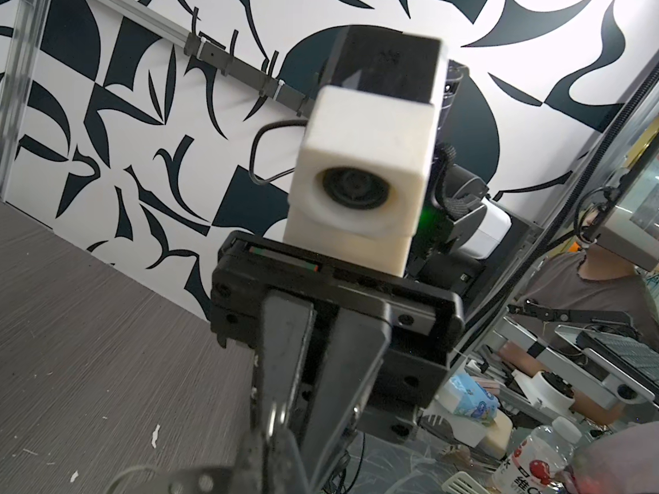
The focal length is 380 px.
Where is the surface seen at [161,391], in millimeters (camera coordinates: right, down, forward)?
(-261, 209, 562)

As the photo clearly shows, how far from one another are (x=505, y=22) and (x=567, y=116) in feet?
0.594

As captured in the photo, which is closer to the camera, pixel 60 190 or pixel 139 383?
pixel 139 383

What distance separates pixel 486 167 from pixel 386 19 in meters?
0.300

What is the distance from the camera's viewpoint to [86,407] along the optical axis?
47.1 cm

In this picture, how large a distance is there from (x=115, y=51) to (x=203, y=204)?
12.80 inches

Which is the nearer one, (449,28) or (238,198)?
(449,28)

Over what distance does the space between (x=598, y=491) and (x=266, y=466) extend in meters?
1.504

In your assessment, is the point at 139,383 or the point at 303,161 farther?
the point at 139,383

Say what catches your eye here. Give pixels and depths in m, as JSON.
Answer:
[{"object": "seated operator", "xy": [585, 295], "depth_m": 1.436}]

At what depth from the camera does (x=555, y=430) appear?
77.3 centimetres

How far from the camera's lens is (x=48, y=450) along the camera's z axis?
0.405 m

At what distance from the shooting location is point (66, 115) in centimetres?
70.8

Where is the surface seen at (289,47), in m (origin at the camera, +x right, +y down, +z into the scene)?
(-0.076, -0.336, 0.679)

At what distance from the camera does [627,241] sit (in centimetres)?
68.0

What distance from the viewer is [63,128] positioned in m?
0.715

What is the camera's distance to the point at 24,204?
76.1 centimetres

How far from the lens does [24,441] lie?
1.299ft
